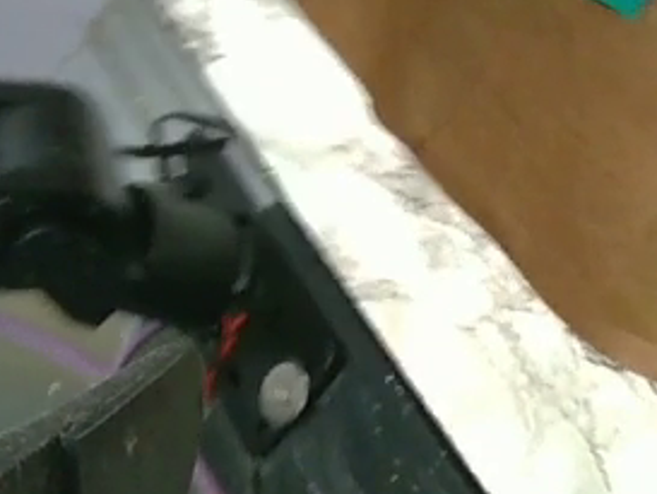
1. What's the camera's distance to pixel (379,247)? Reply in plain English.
It's 421 mm away.
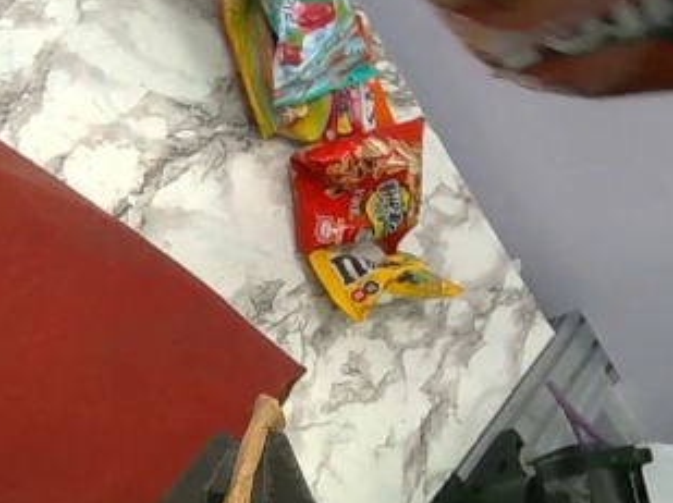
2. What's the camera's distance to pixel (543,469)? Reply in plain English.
It's 612 mm away.
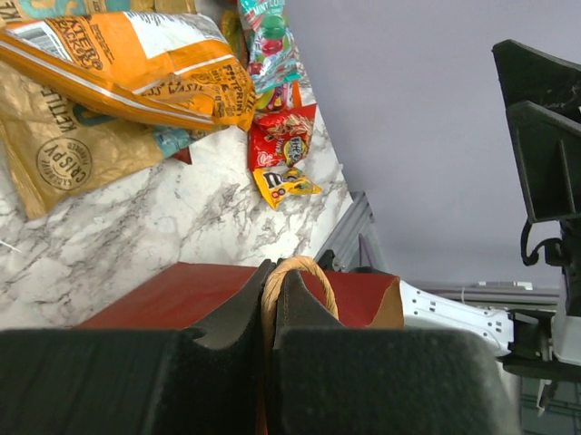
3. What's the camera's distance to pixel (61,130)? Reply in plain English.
It's 294 mm away.
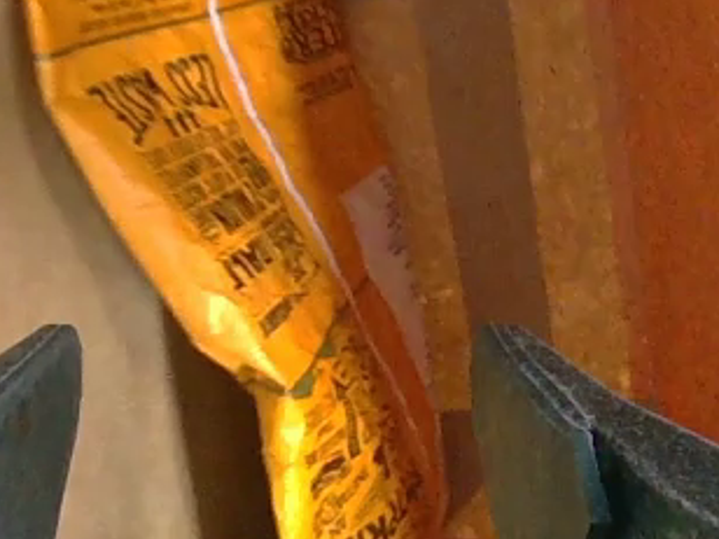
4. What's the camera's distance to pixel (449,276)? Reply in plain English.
It's 360 mm away.
